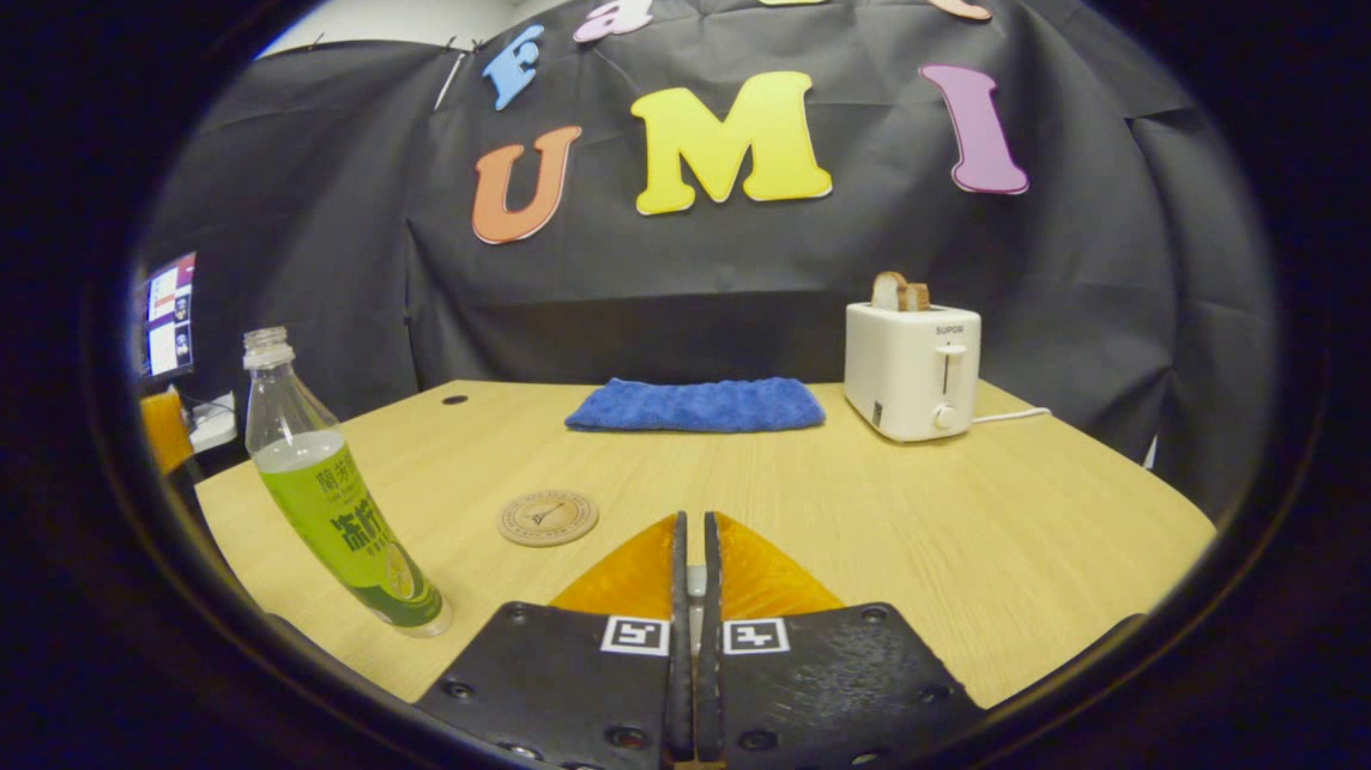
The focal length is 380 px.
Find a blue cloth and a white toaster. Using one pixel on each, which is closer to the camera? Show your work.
Blue cloth: at (732, 406), depth ≈ 53.5 cm
White toaster: at (914, 349), depth ≈ 36.7 cm
Compare the depths: 36.7 < 53.5
Closer to the camera: white toaster
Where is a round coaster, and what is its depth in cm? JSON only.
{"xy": [547, 516], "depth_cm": 28.4}
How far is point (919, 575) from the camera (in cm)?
18.1
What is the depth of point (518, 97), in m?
0.736
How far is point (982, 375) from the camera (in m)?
0.562
